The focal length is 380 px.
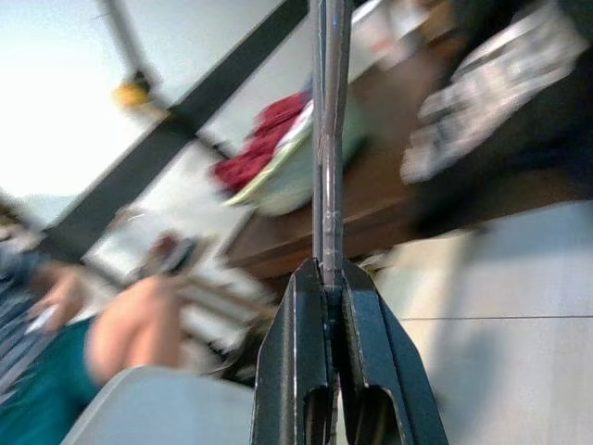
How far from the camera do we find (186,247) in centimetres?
112.2

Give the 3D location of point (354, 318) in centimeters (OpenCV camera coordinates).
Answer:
(1.2, 2.0, 7.7)

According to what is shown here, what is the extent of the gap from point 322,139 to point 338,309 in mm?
41

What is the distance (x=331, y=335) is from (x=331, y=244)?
2.1 centimetres

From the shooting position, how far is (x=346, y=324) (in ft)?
0.257

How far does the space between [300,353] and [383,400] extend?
0.016 m

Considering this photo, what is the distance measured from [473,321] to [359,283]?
0.845m

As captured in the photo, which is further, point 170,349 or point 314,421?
point 170,349

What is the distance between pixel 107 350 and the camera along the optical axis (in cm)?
88.0

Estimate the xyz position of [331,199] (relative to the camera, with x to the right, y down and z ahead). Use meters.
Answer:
(0.008, -0.004, 0.091)

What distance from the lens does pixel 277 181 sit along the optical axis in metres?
0.563

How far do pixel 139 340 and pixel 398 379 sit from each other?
0.921 m

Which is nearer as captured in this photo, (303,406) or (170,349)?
(303,406)

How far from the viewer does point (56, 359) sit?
3.000ft

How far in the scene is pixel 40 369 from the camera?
0.908 metres

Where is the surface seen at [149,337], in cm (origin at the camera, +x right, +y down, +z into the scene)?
(-33.9, 27.5, 86.3)

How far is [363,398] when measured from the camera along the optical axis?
2.60 inches

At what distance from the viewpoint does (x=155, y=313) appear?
0.875 metres

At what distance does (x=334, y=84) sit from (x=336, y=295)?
49mm

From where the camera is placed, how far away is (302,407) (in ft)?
0.203

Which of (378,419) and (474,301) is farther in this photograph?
(474,301)
